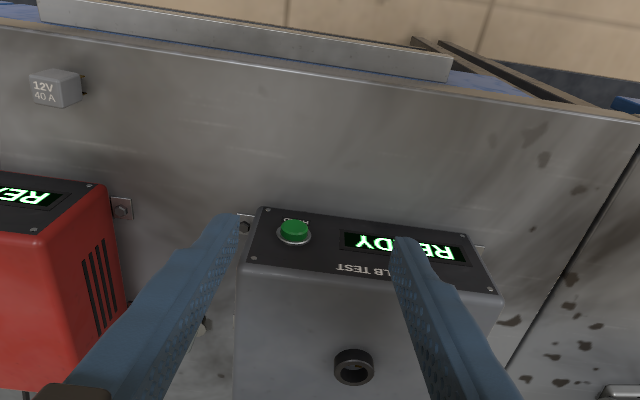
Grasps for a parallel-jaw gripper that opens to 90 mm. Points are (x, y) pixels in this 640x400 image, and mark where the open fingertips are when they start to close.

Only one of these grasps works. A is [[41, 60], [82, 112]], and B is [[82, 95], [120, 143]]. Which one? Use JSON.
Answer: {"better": "A", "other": "finger_hits_object"}

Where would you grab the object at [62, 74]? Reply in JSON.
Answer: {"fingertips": [[40, 39], [99, 122]]}

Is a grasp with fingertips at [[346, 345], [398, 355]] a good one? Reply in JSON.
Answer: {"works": false, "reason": "slips"}

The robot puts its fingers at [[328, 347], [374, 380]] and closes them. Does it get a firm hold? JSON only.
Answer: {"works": true}

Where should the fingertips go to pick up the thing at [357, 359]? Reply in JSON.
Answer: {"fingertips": [[323, 364], [384, 362]]}

